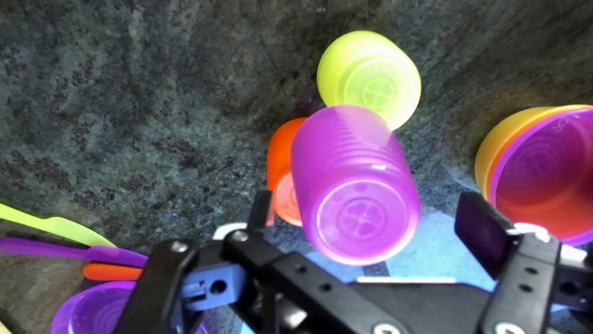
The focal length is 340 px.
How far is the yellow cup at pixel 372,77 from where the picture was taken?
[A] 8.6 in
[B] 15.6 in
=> [A]
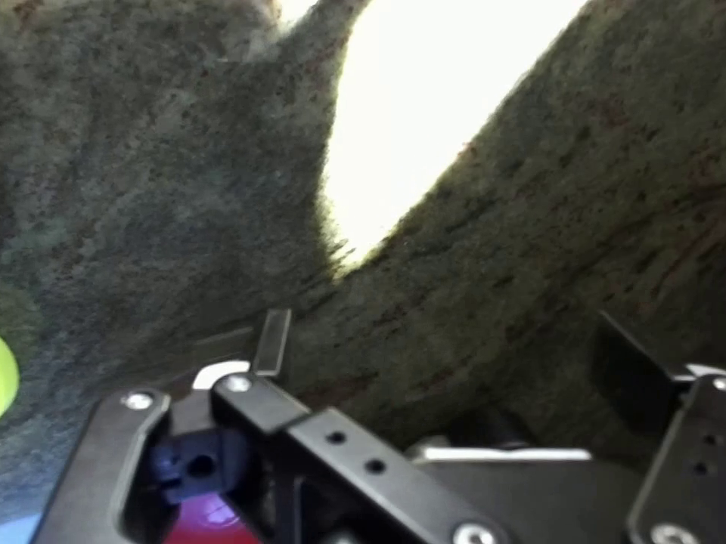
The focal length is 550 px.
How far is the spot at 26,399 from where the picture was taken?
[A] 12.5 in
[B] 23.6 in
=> [A]
